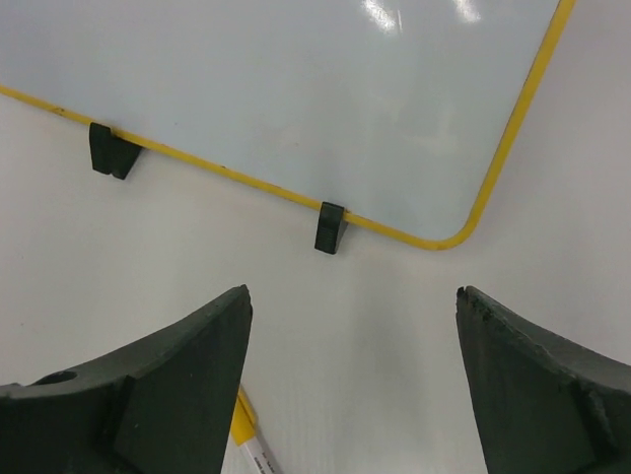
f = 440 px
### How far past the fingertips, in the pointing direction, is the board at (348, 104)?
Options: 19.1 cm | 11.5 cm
11.5 cm

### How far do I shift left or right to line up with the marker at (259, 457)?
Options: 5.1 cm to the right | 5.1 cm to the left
5.1 cm to the left

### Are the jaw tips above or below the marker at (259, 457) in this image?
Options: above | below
above

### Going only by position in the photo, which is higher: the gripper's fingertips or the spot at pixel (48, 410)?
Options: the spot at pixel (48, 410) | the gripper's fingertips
the gripper's fingertips

